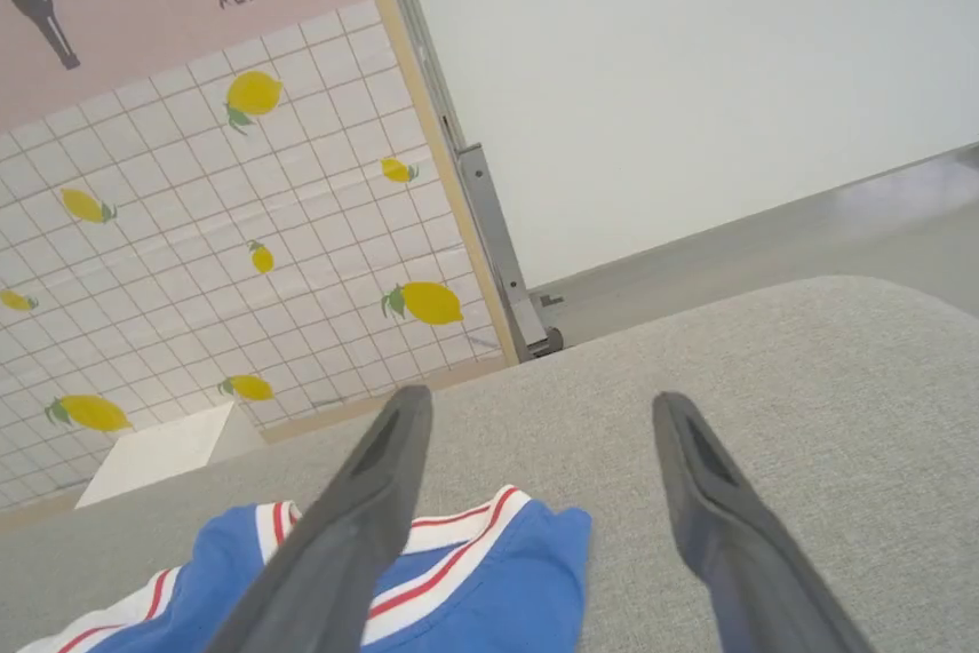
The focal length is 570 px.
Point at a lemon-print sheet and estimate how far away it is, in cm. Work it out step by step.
Position in the image: (183, 253)
Endpoints: (50, 115), (148, 424)
Apparent size = √((148 - 50)² + (424 - 115)²) = 324 px
Physical size ≈ 48.7 cm
Distance from the camera = focal length · physical size / apparent size = 570 · 48.7 / 324 = 85.7 cm
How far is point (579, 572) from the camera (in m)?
0.252
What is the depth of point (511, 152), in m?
0.980
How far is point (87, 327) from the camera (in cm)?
83.5
